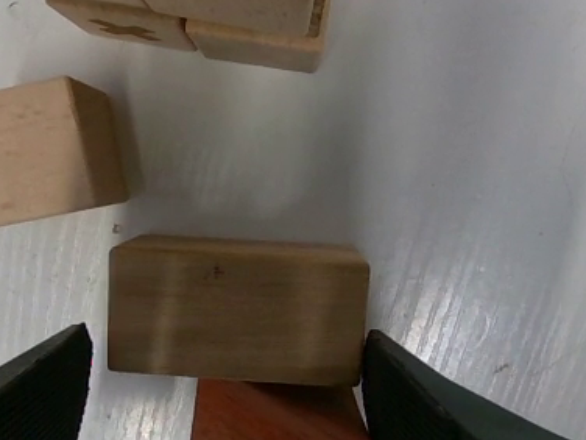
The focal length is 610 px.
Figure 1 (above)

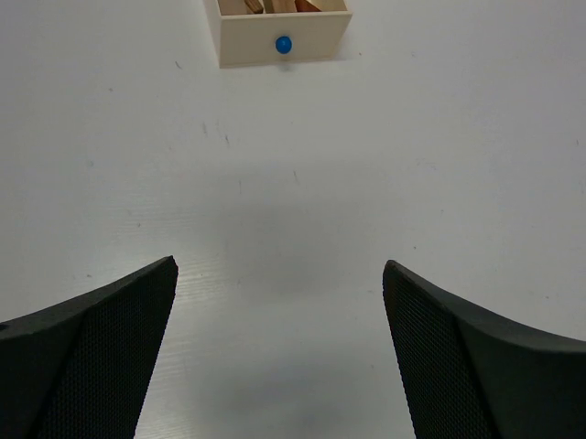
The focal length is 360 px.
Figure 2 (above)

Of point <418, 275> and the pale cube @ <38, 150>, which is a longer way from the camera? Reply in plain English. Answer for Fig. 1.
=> Point <418, 275>, by depth.
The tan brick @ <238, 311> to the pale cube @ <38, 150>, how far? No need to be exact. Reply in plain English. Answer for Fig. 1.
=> They're about 0.06 m apart.
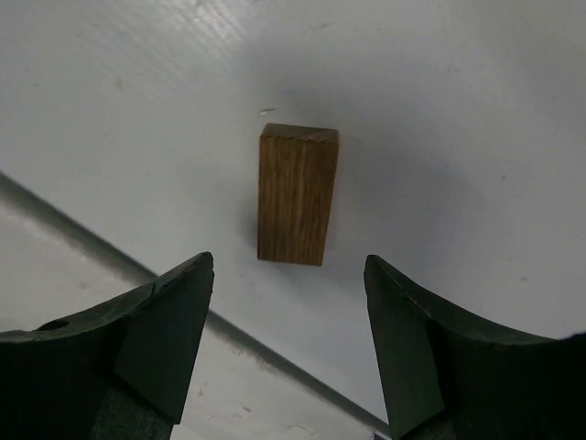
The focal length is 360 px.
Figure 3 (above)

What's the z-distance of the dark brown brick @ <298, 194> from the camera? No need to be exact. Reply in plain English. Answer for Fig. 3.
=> The dark brown brick @ <298, 194> sits about 0.14 m away.
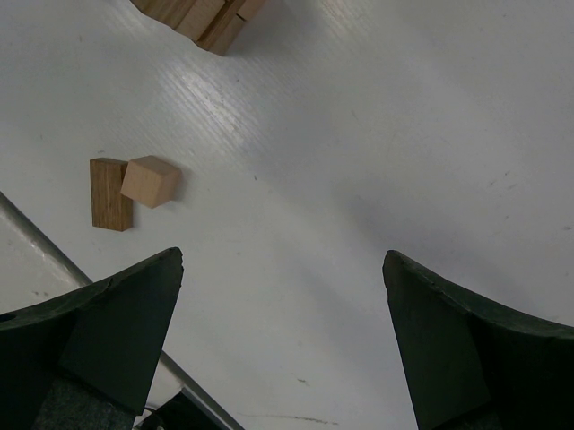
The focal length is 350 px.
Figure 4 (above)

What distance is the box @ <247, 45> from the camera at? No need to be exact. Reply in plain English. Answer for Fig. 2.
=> I'd say 0.41 m.
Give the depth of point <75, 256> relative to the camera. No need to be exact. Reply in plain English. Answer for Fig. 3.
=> It's 0.19 m away.
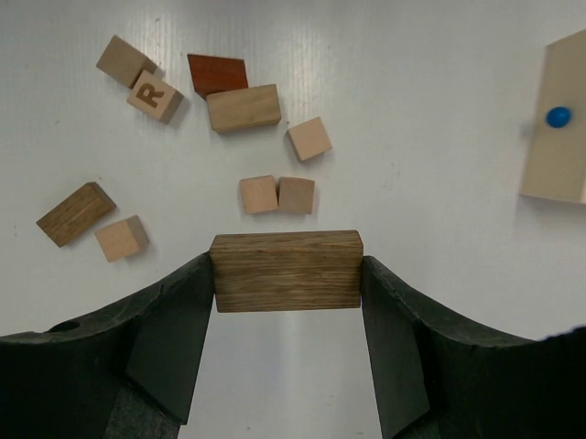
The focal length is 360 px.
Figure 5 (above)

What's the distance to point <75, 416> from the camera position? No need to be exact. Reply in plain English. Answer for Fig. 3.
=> Approximately 0.07 m.
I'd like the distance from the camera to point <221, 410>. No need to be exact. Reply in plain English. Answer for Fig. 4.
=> 0.36 m.
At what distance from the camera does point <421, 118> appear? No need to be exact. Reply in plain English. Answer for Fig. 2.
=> Point <421, 118> sits about 0.47 m away.
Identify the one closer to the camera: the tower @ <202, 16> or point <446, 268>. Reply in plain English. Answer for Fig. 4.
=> That would be the tower @ <202, 16>.
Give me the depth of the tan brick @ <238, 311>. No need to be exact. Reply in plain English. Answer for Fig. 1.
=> I'd estimate 0.14 m.
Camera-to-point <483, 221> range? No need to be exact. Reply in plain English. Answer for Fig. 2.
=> That's 0.45 m.
